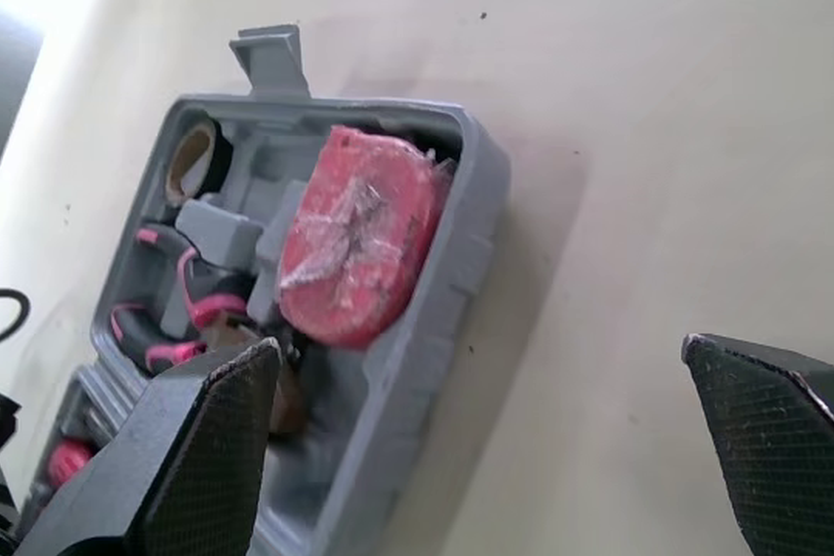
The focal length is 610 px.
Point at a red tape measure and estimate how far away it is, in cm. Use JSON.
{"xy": [354, 240], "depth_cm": 15.6}
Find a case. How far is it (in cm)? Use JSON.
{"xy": [453, 286], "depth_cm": 14.4}
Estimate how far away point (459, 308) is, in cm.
14.6
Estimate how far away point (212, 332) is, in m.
0.201
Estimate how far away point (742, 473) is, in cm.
8.5
